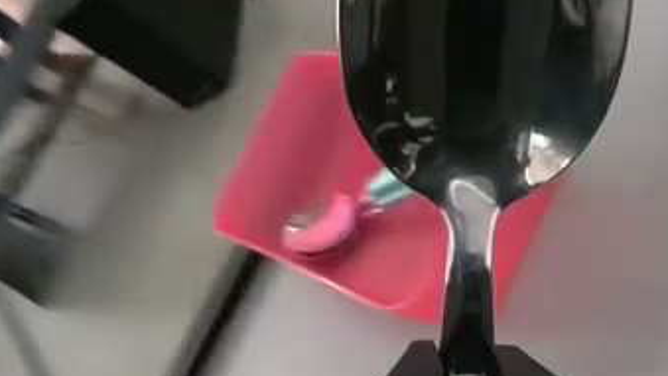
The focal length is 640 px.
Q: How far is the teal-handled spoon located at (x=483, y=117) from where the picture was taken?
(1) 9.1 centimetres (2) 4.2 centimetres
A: 1
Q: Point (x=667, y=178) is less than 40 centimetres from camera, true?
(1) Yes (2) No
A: 1
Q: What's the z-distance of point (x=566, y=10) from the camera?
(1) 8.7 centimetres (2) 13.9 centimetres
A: 1
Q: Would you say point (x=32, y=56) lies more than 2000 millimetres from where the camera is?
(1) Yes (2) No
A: 1
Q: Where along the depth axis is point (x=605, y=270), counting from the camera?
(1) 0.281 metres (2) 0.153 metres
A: 1
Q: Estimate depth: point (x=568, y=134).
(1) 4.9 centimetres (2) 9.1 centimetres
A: 2
